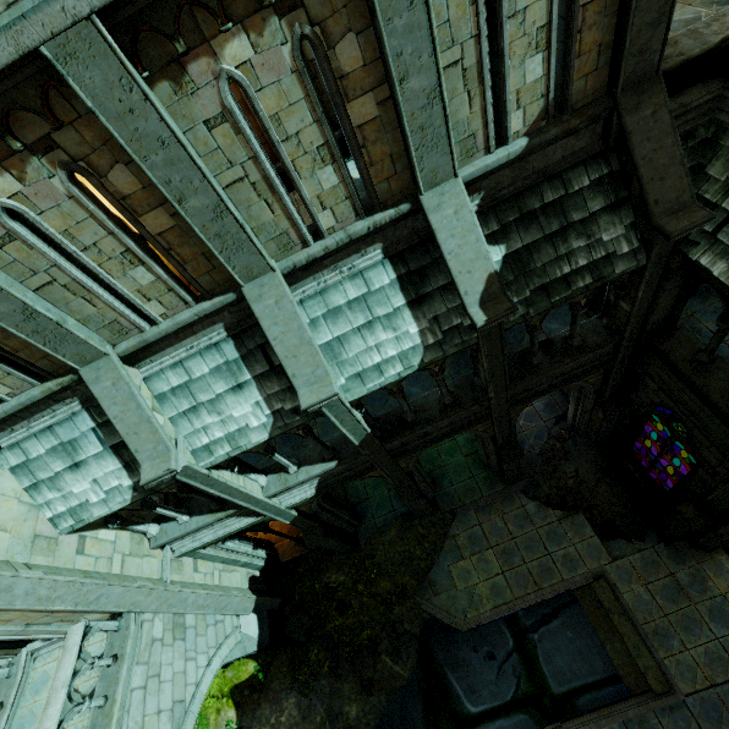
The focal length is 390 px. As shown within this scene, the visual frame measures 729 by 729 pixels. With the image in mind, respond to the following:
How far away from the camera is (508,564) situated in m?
12.6

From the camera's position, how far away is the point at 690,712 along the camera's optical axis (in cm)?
964

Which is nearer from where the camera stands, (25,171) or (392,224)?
(25,171)

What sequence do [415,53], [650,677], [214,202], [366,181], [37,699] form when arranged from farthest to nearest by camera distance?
[650,677] → [37,699] → [366,181] → [214,202] → [415,53]

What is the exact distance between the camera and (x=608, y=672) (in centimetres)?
1072

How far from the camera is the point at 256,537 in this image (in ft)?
45.9

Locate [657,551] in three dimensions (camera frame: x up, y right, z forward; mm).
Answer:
(-5573, 8753, 11517)

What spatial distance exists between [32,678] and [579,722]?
546 inches

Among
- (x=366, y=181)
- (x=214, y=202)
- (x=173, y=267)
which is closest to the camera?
(x=214, y=202)

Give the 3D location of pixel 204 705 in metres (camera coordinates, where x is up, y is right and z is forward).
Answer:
(-11.30, -5.28, 12.88)

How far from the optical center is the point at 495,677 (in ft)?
37.6

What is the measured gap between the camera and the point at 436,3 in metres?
4.61

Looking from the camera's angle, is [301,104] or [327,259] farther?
[327,259]

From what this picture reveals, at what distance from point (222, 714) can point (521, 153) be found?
1768 centimetres

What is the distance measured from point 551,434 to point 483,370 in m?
7.88

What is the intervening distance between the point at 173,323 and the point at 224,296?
1.01m

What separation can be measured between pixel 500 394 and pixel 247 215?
21.3 ft

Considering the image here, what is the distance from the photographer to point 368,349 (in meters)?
7.28

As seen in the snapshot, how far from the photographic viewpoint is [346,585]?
1356cm

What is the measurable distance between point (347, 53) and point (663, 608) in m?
14.9

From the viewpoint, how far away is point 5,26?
3648mm

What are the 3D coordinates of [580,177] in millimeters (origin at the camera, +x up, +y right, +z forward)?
(3136, 3642, 6594)
